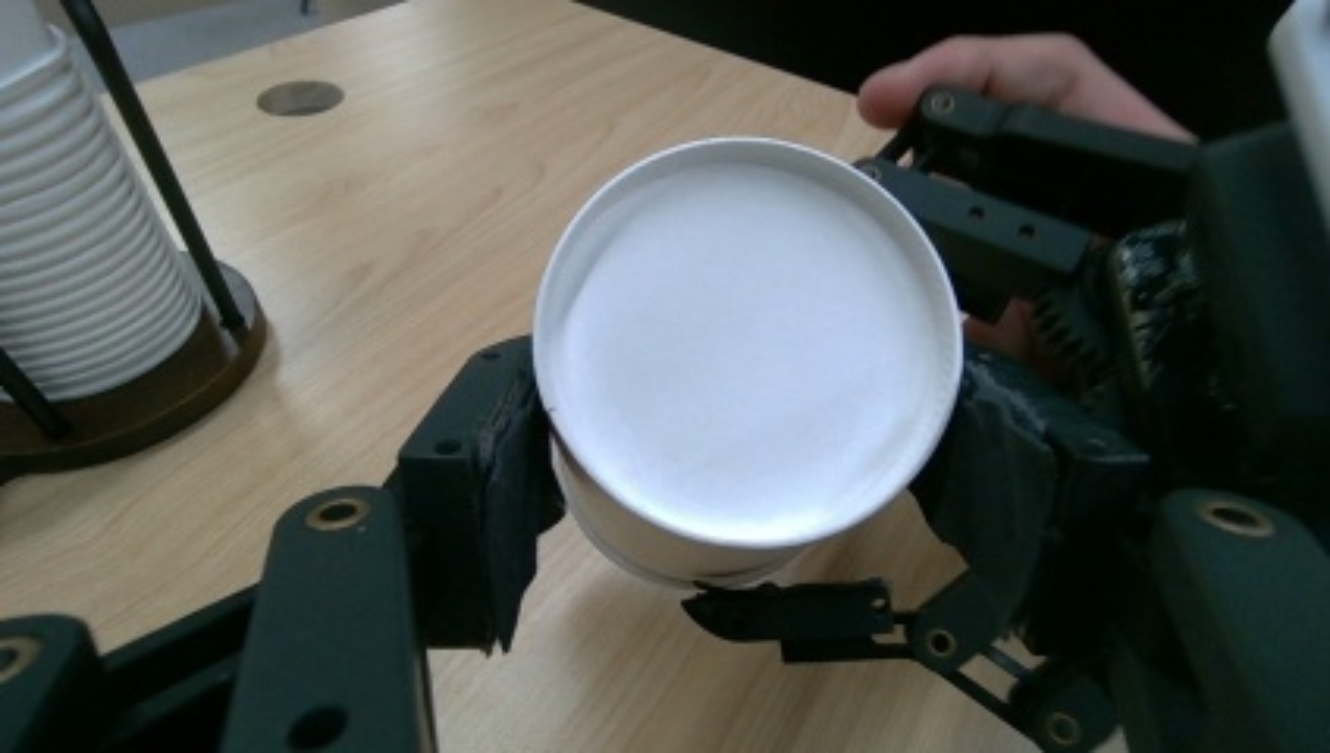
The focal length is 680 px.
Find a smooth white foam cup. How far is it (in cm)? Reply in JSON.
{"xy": [751, 321], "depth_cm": 9.1}
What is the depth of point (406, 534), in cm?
7.4
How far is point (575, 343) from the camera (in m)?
0.089
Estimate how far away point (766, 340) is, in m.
0.090
